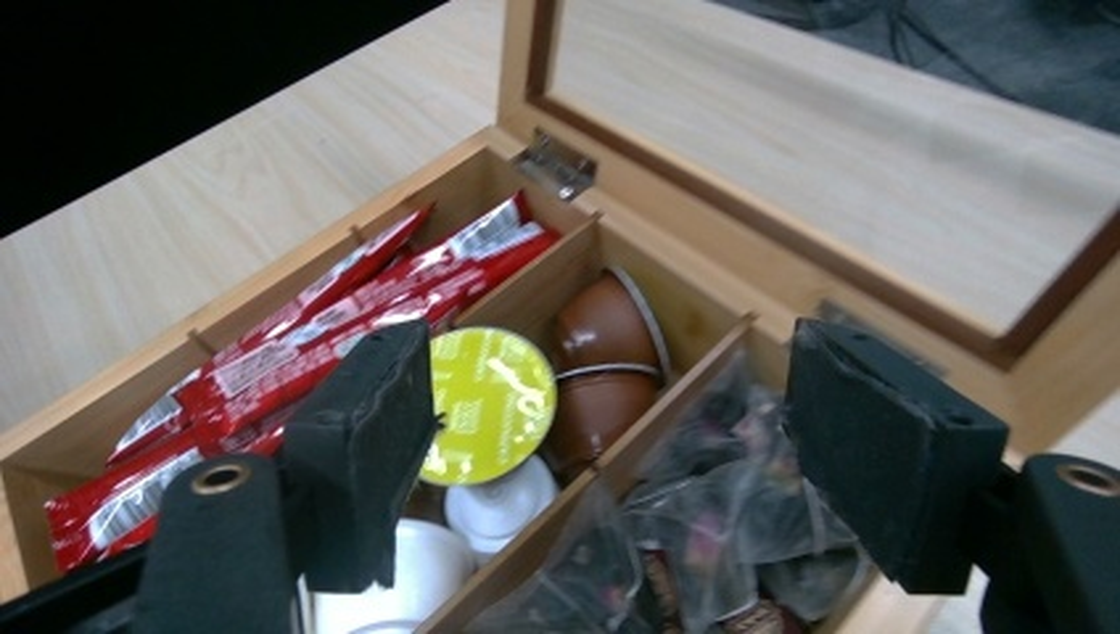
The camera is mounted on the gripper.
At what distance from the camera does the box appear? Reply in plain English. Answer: Roughly 7.5in.
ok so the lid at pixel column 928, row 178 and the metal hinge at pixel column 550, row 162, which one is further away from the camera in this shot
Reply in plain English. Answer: The more distant is the lid.
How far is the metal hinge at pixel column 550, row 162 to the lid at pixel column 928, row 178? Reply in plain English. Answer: 8.5in
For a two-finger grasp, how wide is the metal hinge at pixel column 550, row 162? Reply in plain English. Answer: I'd say 0.7in.
